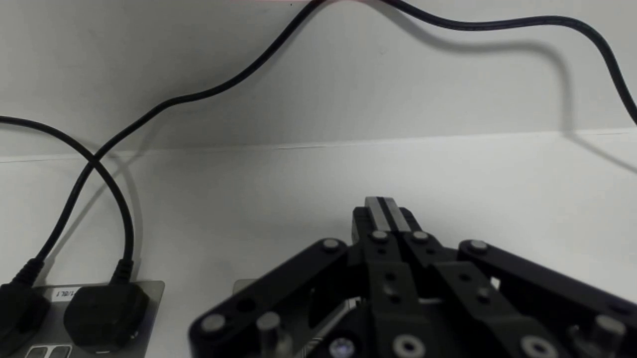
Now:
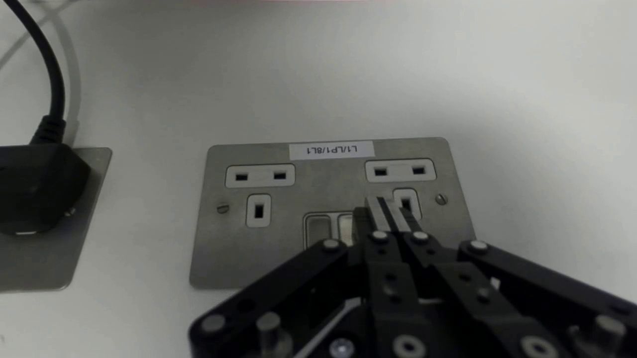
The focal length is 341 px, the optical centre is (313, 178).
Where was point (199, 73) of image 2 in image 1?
[229, 216]
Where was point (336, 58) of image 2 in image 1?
[331, 202]
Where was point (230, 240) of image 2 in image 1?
out of view
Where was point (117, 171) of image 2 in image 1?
[168, 300]
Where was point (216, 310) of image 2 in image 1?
on the gripper
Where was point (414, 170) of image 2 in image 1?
hidden
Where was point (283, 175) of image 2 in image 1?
hidden
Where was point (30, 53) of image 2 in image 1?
[106, 200]
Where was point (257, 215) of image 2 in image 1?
hidden
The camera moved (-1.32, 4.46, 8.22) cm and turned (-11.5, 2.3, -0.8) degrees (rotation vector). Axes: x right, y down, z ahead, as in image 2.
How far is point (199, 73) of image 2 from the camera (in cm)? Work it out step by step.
Same point in image 1: (229, 216)
Lens distortion: small
With the camera's turn undone = (229, 216) rotated by (11.5, -2.3, 0.8) degrees = (214, 146)
Parallax in y = 146 − 73 = 73 px
Pixels from centre = 146 − 178 = -32 px
Depth = (focal length × move down − pixels from centre × move ahead) ÷ parallax = (341 × 4.46 − (-32) × 8.22) ÷ 73 = (1520.86 − (-263.04)) ÷ 73 = 1783.9 ÷ 73 = 24.4 cm
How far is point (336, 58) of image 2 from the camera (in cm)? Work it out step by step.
Same point in image 1: (331, 202)
Lens distortion: small
With the camera's turn undone = (331, 202) rotated by (11.5, -2.3, 0.8) degrees = (317, 133)
Parallax in y = 133 − 58 = 75 px
Pixels from centre = 133 − 178 = -45 px
Depth = (focal length × move down − pixels from centre × move ahead) ÷ parallax = (341 × 4.46 − (-45) × 8.22) ÷ 75 = (1520.86 − (-369.9)) ÷ 75 = 1890.76 ÷ 75 = 25.2 cm
